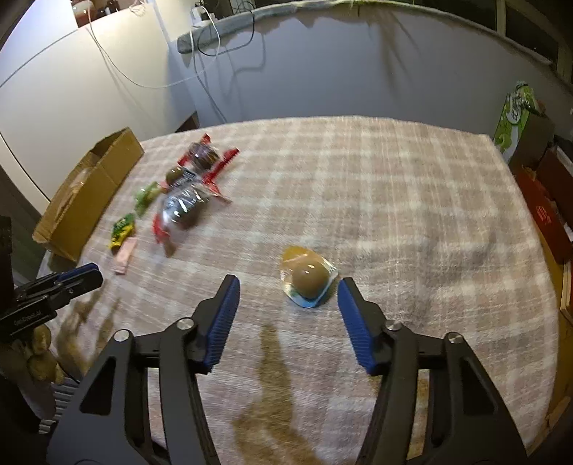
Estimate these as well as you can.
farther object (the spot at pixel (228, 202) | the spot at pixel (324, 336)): The spot at pixel (228, 202).
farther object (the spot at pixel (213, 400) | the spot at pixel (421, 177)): The spot at pixel (421, 177).
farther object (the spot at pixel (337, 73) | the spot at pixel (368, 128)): The spot at pixel (337, 73).
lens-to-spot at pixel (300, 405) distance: 0.114 meters.
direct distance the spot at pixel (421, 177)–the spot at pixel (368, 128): 0.106 meters.
